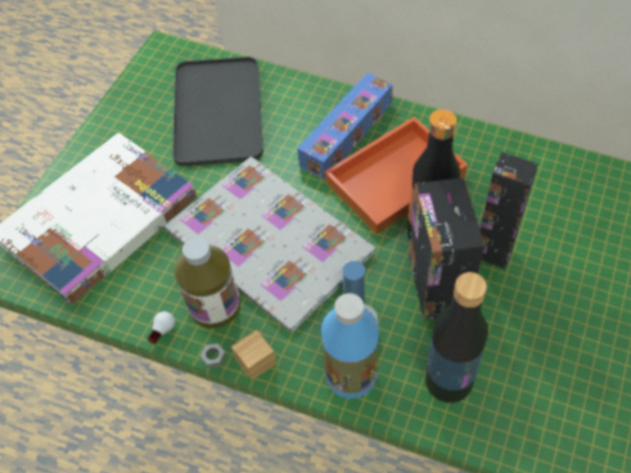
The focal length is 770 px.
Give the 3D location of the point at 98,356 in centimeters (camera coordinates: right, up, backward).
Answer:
(-53.3, -29.7, -194.7)

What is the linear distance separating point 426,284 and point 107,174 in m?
0.49

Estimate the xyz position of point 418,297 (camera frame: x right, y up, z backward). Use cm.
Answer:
(13.5, -8.0, -100.1)

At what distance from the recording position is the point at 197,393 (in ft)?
6.15

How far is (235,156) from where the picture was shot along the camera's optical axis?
45.33 inches

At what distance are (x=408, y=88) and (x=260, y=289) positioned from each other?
0.65 metres

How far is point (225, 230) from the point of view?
106.4 centimetres

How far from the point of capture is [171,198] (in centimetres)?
108.4

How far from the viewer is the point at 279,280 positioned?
1014 millimetres

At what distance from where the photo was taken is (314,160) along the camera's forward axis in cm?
109.9

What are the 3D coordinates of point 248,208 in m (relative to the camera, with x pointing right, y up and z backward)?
(-0.092, 0.038, -1.083)

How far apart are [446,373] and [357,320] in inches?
5.17

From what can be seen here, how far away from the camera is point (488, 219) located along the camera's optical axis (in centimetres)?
95.0

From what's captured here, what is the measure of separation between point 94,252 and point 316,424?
36.52 inches

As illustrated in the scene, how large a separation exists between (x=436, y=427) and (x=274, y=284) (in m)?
0.28

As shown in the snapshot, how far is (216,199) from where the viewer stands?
1.09 metres

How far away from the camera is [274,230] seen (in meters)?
1.06
